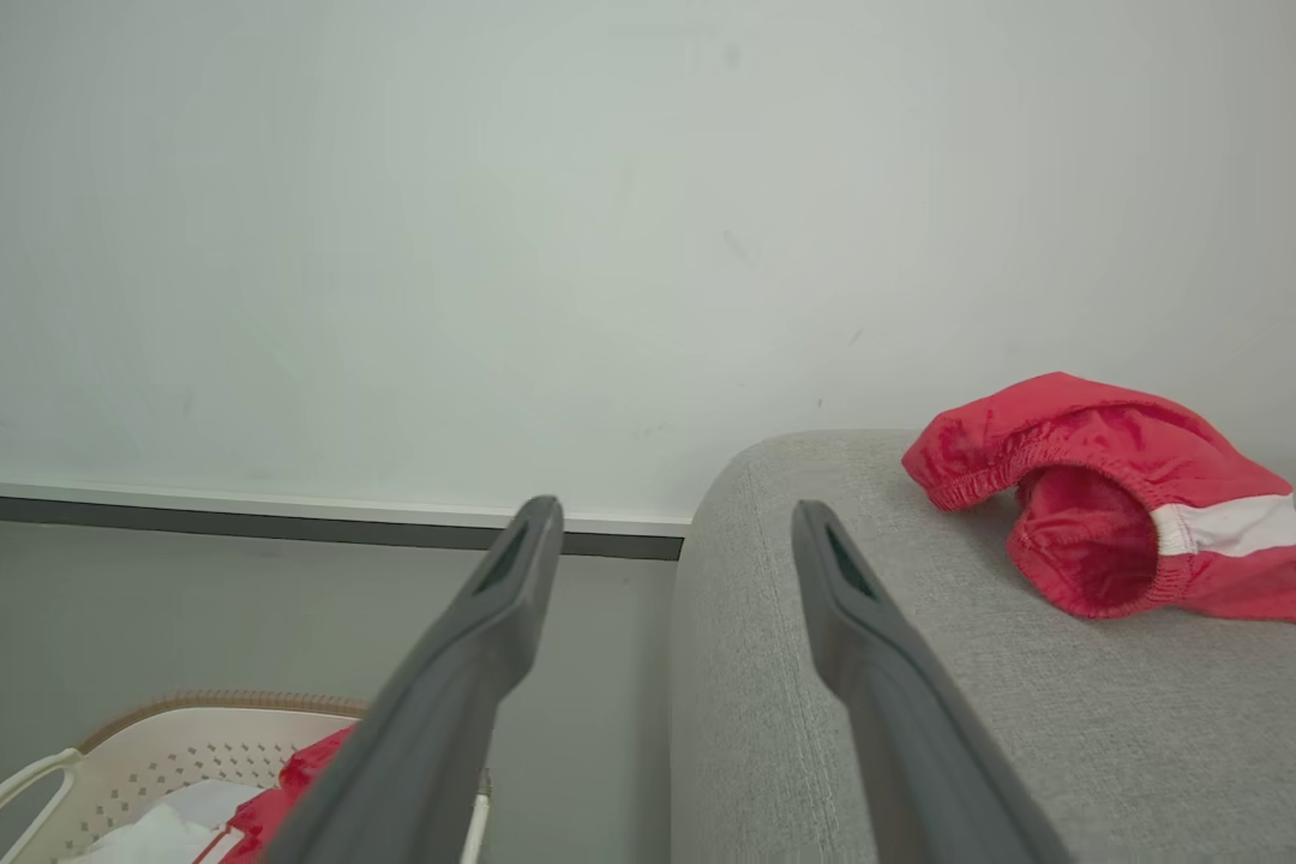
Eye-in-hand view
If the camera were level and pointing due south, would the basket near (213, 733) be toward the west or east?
east
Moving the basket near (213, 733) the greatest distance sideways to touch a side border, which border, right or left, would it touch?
right
